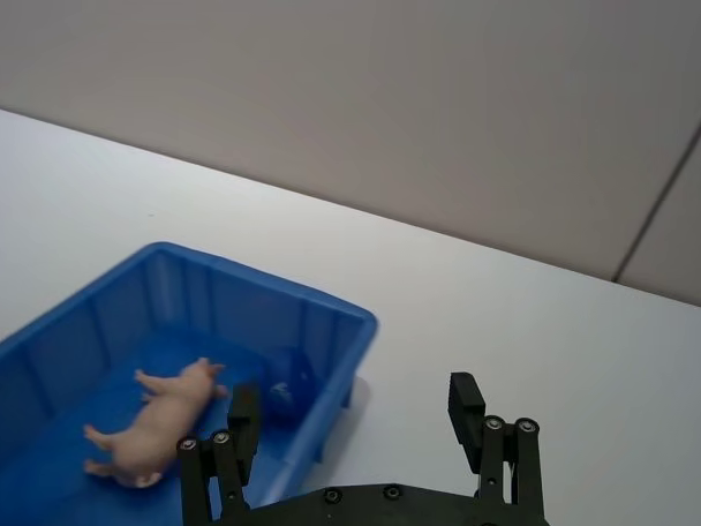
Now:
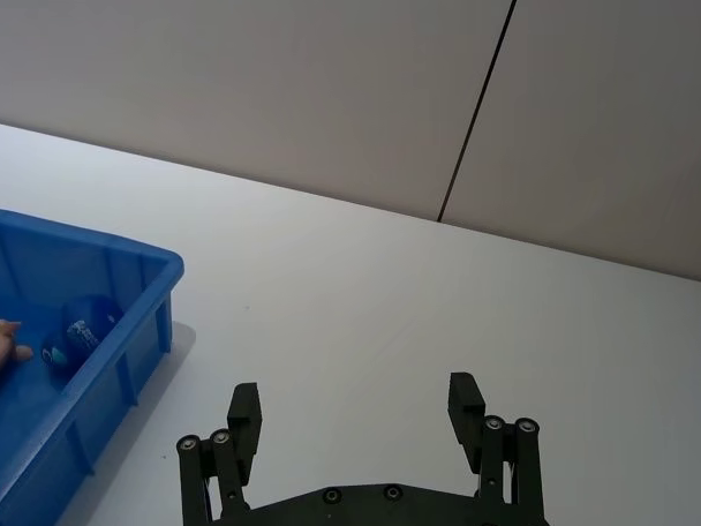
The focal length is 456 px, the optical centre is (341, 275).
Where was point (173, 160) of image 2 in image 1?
[337, 202]
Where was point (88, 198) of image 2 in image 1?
[264, 238]
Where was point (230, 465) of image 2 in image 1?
on the gripper
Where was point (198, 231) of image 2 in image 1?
[366, 277]
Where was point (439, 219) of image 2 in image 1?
[616, 280]
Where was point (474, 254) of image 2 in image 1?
[664, 325]
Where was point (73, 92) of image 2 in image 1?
[255, 137]
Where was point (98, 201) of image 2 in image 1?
[273, 241]
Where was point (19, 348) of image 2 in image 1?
[218, 388]
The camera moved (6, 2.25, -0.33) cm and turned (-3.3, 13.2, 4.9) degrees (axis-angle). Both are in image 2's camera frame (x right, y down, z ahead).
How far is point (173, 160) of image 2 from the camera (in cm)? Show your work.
In image 1: (337, 202)
Lens distortion: small
Corrected for the turn = (337, 202) rotated by (3.3, -13.2, -4.9) degrees = (221, 177)
Disparity in x = 221 - 173 = 48 px
Pixels from centre = 221 - 341 = -120 px
Depth = (focal length * move right - pixels from centre * move ahead) / disparity = (456 * 6 - (-120) * (-0.33)) / 48 = (2736 - 39.6) / 48 = 2696.4 / 48 = 56.2 cm
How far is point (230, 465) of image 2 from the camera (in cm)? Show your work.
In image 1: it moves with the camera, so can't triangulate
Depth ≈ 13.3 cm
